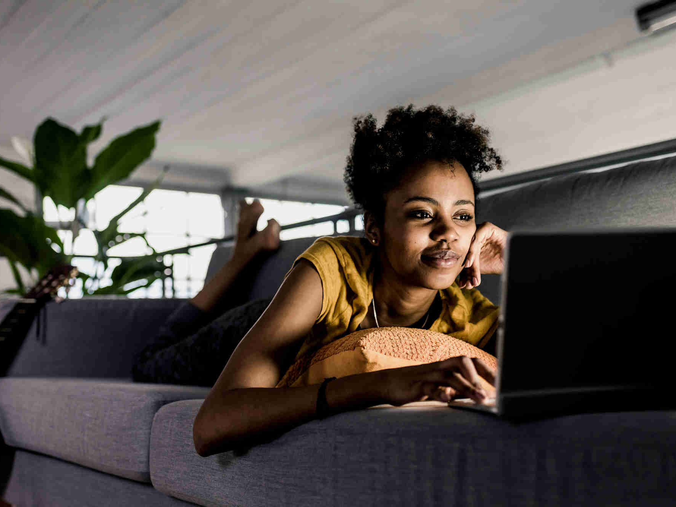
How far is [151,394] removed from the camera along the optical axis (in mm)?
1381

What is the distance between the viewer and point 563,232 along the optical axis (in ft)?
1.81

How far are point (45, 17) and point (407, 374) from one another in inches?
195

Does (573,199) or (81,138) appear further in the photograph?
(81,138)

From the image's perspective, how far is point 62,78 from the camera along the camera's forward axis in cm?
603

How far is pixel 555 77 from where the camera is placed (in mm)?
5967

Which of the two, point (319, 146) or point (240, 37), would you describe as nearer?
point (240, 37)

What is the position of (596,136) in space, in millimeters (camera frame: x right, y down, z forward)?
(2589, -1168, 6849)

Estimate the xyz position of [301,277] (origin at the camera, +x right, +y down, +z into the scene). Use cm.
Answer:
(-5, 4, 103)

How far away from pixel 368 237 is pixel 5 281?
769cm

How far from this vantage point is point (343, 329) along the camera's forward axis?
1098 millimetres

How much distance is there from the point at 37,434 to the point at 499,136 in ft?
20.9

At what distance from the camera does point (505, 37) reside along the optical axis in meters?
5.38

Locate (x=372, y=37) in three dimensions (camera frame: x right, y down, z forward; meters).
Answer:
(0.27, -1.66, 5.29)

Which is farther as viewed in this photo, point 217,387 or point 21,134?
point 21,134

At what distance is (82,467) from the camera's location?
1554 millimetres

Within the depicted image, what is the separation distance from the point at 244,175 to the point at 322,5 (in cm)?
479

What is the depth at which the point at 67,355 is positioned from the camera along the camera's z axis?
84.0 inches

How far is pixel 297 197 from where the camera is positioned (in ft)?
33.2

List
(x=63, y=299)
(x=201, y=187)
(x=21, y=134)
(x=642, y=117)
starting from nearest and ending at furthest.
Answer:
(x=63, y=299), (x=642, y=117), (x=21, y=134), (x=201, y=187)

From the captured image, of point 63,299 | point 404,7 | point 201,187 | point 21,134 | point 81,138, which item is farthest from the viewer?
point 201,187

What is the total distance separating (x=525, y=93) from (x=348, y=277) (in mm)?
5759

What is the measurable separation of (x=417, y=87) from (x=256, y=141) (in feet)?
8.36
